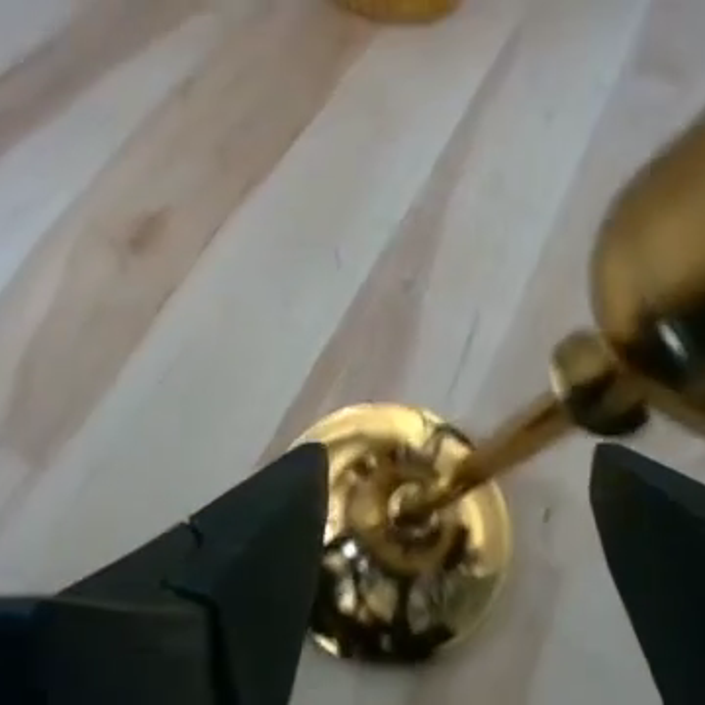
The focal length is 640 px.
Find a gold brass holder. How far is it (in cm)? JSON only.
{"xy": [414, 570], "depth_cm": 15.4}
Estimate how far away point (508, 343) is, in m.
0.20
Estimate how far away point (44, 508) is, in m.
0.15
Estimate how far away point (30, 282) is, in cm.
17.3
